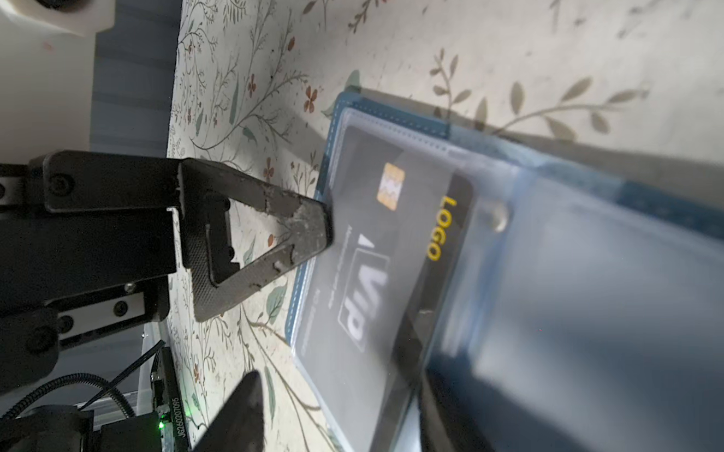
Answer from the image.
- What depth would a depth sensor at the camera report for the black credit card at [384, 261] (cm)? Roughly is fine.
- ~11 cm
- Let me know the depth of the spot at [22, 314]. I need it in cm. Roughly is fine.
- ~11 cm
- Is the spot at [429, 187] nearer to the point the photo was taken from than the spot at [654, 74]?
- no
